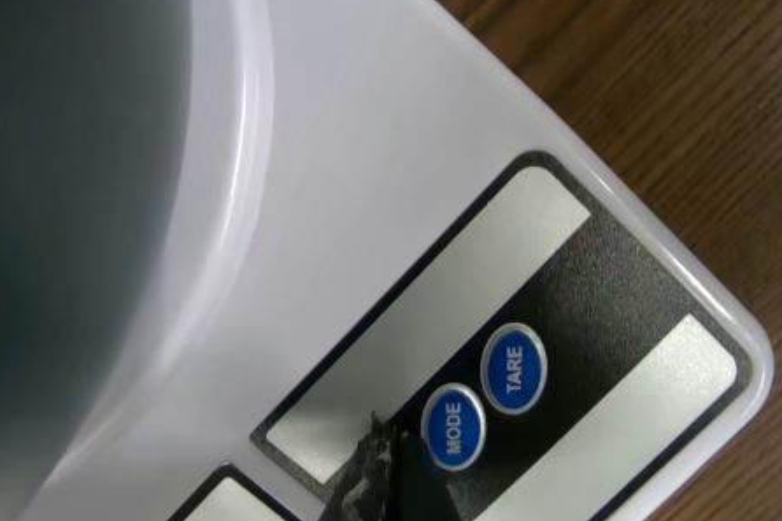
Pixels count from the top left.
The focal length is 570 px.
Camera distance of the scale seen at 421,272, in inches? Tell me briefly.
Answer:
The depth of the scale seen at 421,272 is 3.7 inches.
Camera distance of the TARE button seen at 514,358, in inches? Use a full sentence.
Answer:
The depth of the TARE button seen at 514,358 is 3.7 inches.
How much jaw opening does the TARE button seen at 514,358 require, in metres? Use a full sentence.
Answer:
To fit around the TARE button seen at 514,358, the fingers should spread 0.011 metres.
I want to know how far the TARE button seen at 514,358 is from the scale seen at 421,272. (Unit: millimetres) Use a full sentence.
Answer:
As the crow flies, the TARE button seen at 514,358 to the scale seen at 421,272 is 21 millimetres.
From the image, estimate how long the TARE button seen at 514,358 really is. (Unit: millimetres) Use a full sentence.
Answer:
The object referred to as the TARE button seen at 514,358 is roughly 15 millimetres long.
